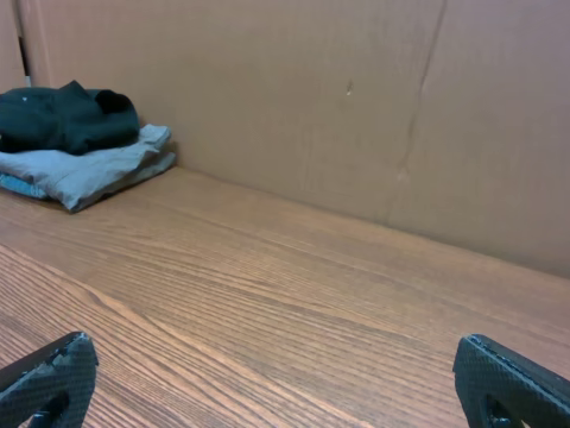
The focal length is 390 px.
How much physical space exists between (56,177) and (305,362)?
0.44 m

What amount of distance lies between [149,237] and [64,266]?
11.3 centimetres

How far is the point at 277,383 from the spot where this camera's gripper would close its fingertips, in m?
0.25

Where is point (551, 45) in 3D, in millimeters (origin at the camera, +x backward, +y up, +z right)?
(-459, 199, 315)

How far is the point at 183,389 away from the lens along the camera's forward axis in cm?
30.7

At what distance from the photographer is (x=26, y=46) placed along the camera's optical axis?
90.2cm

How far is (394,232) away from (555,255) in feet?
0.73

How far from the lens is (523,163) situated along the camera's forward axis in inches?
20.67

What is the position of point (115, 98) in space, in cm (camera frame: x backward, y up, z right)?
(-69.5, 21.3, -31.1)

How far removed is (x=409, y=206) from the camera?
0.61 metres

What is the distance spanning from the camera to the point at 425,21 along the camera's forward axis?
500 mm

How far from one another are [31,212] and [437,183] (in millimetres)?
600

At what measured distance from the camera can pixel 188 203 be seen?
25.03 inches

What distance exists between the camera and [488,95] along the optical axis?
0.51 metres

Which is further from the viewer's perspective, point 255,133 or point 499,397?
point 255,133

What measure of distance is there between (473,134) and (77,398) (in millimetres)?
564

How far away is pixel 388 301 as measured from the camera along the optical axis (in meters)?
0.45

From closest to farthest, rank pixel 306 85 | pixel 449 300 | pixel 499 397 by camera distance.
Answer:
pixel 499 397, pixel 449 300, pixel 306 85

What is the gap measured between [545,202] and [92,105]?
721mm

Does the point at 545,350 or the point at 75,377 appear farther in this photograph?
the point at 545,350

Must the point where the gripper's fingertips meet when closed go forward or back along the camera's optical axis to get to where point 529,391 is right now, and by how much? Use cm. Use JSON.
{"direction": "back", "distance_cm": 2.5}

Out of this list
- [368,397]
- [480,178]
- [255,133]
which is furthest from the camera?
[255,133]

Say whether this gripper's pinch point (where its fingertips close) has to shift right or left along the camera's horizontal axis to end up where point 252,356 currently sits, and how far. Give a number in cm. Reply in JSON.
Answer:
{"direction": "left", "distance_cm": 2.7}

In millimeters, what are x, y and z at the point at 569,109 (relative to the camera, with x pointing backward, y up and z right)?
(-478, 128, 350)

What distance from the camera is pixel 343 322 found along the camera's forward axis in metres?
0.41

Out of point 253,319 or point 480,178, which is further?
point 480,178

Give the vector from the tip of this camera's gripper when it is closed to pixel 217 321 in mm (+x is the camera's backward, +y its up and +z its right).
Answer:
(-288, -73, -64)
